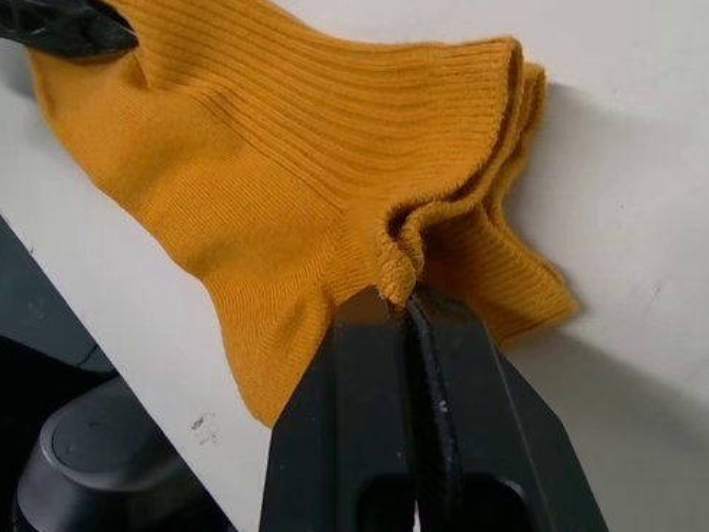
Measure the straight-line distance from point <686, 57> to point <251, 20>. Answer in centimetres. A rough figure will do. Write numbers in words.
eleven centimetres
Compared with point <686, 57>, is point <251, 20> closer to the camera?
no
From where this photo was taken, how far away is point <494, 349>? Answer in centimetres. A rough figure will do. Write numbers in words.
seven centimetres
